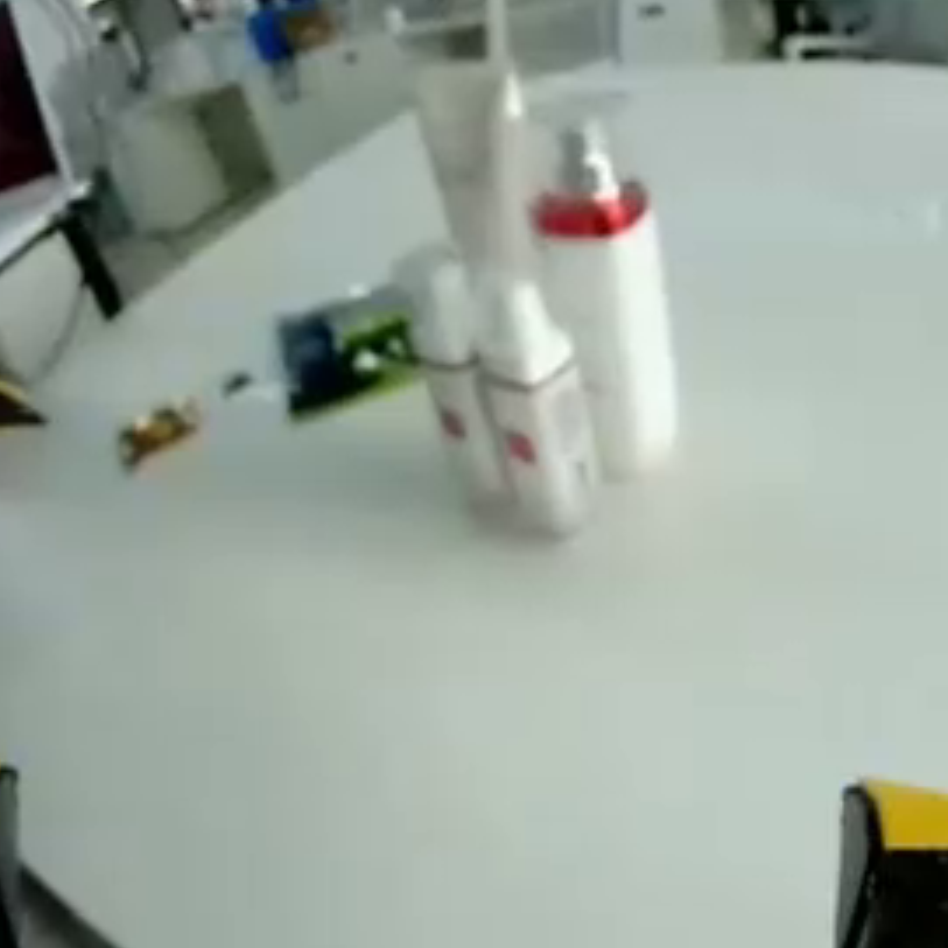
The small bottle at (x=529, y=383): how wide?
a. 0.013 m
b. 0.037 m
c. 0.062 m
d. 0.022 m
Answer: b
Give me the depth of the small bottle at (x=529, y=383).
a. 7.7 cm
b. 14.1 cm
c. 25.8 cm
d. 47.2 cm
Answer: c
